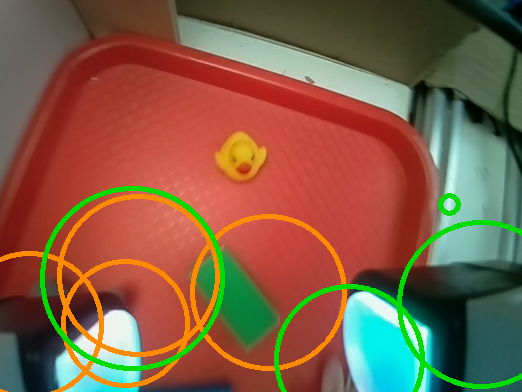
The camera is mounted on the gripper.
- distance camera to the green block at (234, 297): 19 centimetres
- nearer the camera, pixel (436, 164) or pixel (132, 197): pixel (132, 197)
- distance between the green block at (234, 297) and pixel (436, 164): 19 centimetres
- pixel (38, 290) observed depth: 18 centimetres
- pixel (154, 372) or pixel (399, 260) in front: pixel (154, 372)
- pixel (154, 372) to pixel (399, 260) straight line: 19 centimetres
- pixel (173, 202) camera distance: 20 centimetres
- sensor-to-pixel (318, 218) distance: 22 centimetres
